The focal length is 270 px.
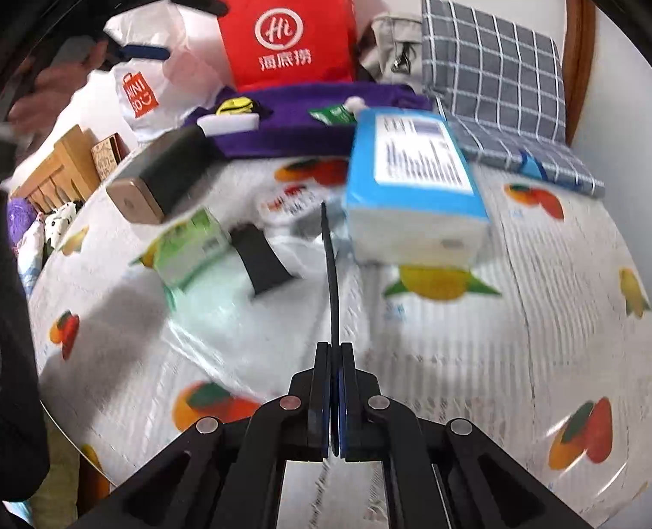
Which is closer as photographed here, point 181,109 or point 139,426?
point 139,426

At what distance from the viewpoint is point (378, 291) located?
174 mm

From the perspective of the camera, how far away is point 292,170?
27.5 cm

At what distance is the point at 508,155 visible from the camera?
0.766 feet

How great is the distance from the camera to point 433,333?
0.494ft

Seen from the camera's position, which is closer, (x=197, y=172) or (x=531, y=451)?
(x=531, y=451)

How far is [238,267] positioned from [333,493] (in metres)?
0.148

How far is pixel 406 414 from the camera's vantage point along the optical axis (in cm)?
6.3

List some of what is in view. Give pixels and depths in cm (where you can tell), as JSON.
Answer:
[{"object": "dark green box", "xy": [165, 175], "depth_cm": 24.2}, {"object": "blue tissue pack", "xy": [415, 179], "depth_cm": 15.4}, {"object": "green tissue pack", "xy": [187, 248], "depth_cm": 16.3}, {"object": "fruit-print tablecloth", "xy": [544, 313], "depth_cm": 14.5}, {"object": "thin black strap", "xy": [330, 265]}]

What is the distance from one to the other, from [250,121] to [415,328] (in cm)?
31.2

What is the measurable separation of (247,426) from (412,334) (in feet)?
0.388

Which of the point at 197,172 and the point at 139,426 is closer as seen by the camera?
the point at 139,426

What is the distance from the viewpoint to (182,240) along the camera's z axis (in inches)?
6.49

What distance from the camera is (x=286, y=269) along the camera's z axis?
159 mm

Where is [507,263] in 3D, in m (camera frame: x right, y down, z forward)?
(0.144, -0.003, 0.176)

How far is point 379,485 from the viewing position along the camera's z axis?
0.101 meters

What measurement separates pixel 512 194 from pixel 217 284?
0.942 feet

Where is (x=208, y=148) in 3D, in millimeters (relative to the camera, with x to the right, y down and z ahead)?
(-152, -152, 296)
